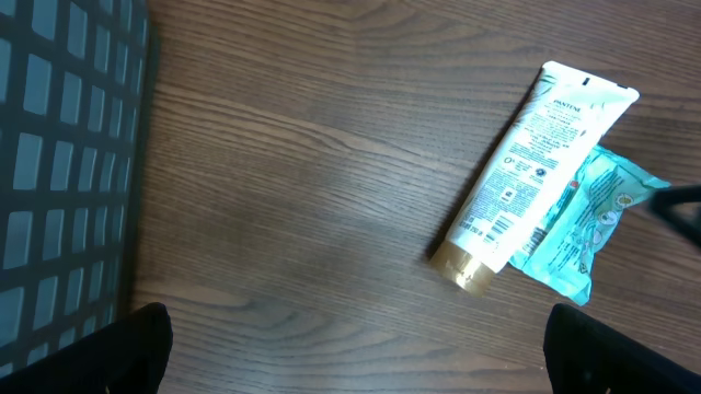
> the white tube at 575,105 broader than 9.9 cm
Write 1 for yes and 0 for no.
0
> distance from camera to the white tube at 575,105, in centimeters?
28.9 cm
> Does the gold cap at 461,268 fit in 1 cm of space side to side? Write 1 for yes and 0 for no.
0
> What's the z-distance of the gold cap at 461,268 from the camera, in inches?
10.7 in
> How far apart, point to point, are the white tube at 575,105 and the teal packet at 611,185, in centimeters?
7.0 cm
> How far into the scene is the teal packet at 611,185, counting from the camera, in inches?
11.1 in
